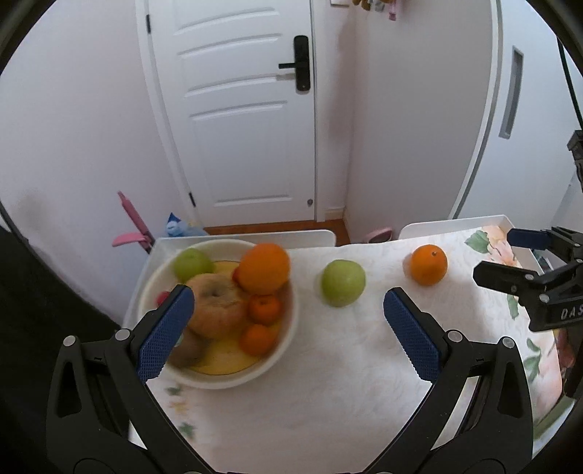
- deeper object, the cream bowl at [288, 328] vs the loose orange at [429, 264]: loose orange
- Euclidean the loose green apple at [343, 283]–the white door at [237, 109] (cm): 99
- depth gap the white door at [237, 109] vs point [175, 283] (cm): 68
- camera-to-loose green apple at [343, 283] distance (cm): 24
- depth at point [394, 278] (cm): 28
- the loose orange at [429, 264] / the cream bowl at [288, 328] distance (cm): 19
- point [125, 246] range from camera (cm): 71
